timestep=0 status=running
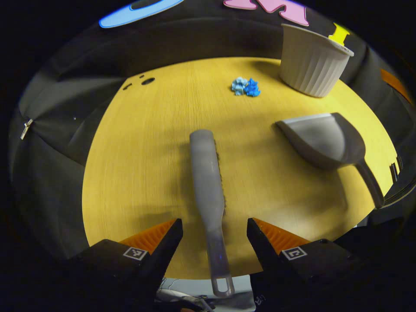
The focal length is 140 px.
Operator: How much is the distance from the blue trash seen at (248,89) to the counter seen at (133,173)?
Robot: That's roughly 336mm.
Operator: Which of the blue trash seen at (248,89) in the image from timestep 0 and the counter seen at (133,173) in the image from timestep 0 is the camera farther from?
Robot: The blue trash is the farther one.
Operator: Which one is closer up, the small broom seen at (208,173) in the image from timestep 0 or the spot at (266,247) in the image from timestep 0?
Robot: That would be the spot at (266,247) in the image from timestep 0.
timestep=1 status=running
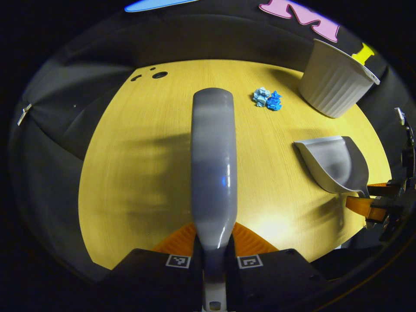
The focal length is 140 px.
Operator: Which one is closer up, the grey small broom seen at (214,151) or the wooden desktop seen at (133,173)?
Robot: Looks like the grey small broom.
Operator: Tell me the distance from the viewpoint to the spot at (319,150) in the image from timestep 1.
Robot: Roughly 233mm.
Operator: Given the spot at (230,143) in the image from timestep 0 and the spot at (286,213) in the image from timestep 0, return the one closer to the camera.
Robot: The closer one is the spot at (286,213) in the image from timestep 0.
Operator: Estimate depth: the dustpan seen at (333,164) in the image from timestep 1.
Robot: The dustpan seen at (333,164) in the image from timestep 1 sits about 213mm away.
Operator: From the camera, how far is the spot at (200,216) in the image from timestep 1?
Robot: The camera is 93mm from the spot at (200,216) in the image from timestep 1.
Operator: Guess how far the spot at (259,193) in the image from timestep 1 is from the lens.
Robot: 204mm or so.
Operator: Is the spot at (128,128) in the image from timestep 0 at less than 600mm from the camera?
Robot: yes
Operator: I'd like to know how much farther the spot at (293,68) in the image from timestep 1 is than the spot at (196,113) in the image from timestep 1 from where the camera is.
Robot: 302mm more distance.
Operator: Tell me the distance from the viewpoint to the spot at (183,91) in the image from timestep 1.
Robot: I'd say 323mm.
